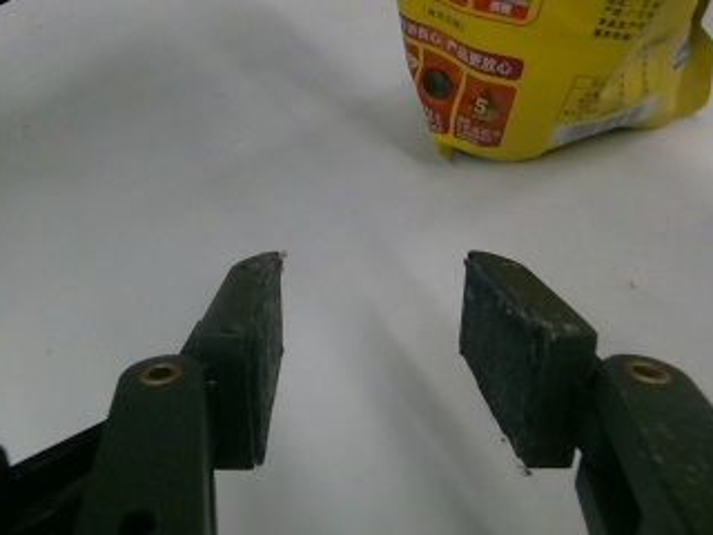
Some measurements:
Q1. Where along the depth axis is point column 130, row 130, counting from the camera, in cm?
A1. 22.5 centimeters

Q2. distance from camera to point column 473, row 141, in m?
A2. 0.170 meters

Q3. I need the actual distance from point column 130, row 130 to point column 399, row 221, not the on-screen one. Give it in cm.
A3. 14.1 centimeters

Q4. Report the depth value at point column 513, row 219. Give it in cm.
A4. 17.0 centimeters

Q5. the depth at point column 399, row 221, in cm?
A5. 17.7 centimeters

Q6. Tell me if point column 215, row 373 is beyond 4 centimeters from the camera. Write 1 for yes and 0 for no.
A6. 1

